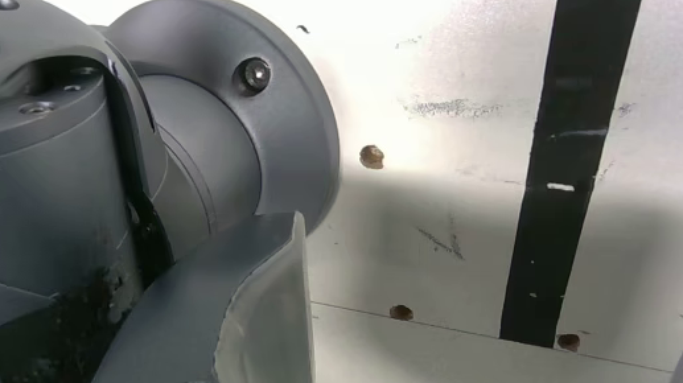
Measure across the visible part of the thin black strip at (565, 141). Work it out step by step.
Physical span ≈ 2.0 cm
Endpoints: (534, 135), (602, 149)
Apparent span = √((602 - 534)² + (149 - 135)²) = 69 px
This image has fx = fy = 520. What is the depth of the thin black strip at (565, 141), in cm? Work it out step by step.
Distance from the camera = focal length · physical span / apparent span = 520 · 2.0 / 69 = 15.1 cm
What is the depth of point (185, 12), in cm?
16.4
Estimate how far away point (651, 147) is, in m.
0.15
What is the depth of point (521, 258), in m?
0.18
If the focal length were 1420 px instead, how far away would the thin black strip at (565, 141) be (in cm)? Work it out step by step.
Distance from the camera = focal length · physical span / apparent span = 1420 · 2.0 / 69 = 41.2 cm
